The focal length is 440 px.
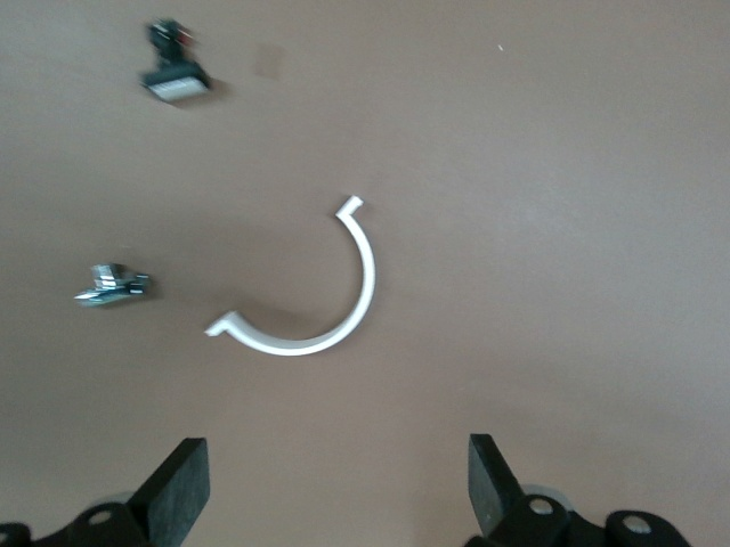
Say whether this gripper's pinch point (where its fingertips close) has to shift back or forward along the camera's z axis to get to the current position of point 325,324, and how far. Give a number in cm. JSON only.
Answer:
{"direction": "forward", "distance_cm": 28.4}

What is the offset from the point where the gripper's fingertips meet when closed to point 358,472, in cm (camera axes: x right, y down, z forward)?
(0.0, 14.9, 31.6)

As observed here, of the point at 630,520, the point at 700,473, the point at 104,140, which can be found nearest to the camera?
the point at 630,520

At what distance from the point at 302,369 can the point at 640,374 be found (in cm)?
36.2

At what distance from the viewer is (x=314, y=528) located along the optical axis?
49.0cm

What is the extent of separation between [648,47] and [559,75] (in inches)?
3.45

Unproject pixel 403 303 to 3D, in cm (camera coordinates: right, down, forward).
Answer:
(3.5, 2.6, 44.9)

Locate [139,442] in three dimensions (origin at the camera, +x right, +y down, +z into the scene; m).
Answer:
(-0.242, 0.174, 0.463)

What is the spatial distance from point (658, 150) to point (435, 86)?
23.1cm

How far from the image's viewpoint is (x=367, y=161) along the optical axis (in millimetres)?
422

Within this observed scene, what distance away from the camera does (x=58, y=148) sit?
1.339 ft

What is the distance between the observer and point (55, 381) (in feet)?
1.467

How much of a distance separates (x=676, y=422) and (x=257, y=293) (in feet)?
1.564

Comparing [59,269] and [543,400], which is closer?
[59,269]

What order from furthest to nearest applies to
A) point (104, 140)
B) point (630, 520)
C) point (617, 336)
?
point (617, 336), point (104, 140), point (630, 520)

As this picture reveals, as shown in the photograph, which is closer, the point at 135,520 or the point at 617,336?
the point at 135,520

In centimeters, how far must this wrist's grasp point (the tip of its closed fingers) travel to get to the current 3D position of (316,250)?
28.8

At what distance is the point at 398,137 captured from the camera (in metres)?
0.419

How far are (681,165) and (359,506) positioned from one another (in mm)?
489

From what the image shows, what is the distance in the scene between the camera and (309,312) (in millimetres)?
445

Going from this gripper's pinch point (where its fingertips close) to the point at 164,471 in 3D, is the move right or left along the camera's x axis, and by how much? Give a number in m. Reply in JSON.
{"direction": "left", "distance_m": 0.048}

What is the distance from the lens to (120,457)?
0.465 metres

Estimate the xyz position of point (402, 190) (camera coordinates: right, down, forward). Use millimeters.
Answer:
(32, -85, 428)

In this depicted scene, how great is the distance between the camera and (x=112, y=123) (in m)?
0.406

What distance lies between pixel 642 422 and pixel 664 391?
4.1cm

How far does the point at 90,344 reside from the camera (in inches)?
17.41

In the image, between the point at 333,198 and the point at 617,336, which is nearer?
the point at 333,198
